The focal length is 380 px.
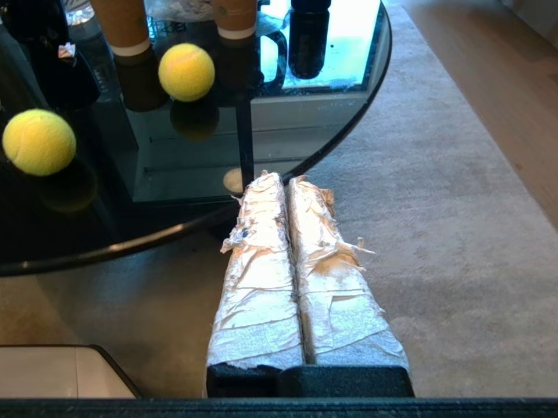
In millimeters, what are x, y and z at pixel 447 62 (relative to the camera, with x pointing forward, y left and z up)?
(1292, -562, 493)

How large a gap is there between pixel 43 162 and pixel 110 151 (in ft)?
0.244

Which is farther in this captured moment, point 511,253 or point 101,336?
point 511,253

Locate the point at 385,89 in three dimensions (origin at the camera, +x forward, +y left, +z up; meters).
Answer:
(1.195, -0.328, 0.376)

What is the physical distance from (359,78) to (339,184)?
18.35 inches

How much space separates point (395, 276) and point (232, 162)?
53.0 centimetres

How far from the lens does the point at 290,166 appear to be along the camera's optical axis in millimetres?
400

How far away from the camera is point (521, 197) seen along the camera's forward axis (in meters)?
0.941

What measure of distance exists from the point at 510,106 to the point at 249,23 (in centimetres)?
95.5

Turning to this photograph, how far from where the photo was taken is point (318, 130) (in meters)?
0.436

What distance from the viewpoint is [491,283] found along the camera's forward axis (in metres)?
0.797

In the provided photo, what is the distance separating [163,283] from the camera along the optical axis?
773 millimetres

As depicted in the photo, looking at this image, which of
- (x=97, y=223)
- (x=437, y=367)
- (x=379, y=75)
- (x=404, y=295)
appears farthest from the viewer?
(x=404, y=295)

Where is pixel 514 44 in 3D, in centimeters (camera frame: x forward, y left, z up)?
(137.2, -82.6, 58.2)

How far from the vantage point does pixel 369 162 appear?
0.998 metres

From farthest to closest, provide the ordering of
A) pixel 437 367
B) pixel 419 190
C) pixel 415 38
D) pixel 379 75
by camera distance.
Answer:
pixel 415 38 > pixel 419 190 > pixel 437 367 > pixel 379 75

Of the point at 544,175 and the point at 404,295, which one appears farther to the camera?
the point at 544,175

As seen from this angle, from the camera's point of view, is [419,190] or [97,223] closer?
[97,223]

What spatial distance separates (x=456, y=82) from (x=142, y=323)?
1.156 m

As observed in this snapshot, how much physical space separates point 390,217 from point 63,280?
0.750m

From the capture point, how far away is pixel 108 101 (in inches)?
18.32

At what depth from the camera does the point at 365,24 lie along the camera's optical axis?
23.03 inches

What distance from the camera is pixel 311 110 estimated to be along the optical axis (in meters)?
0.459
